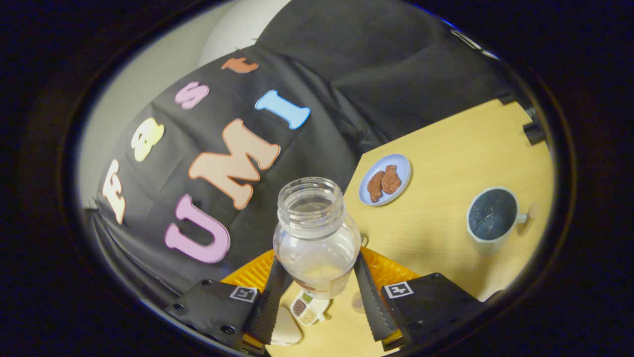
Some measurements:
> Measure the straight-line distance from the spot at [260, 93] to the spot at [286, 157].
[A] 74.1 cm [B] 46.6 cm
B
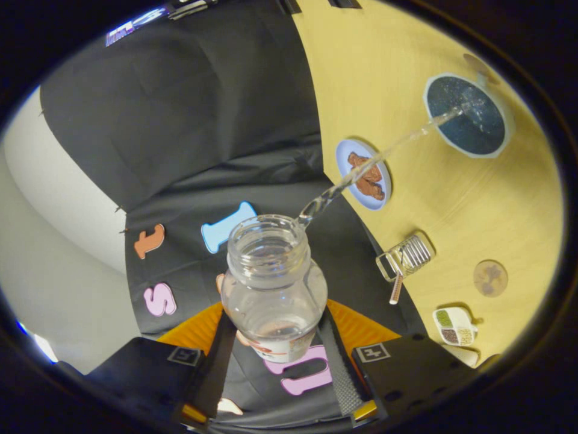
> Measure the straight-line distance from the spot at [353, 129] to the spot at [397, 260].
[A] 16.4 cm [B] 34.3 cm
B
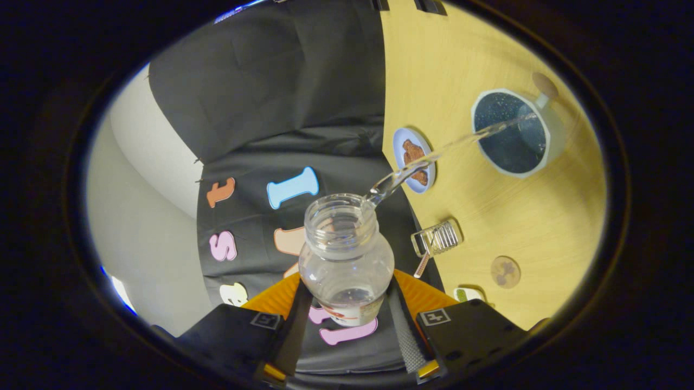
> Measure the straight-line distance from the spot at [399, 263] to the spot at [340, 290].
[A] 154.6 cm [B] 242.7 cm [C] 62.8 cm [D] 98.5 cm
C
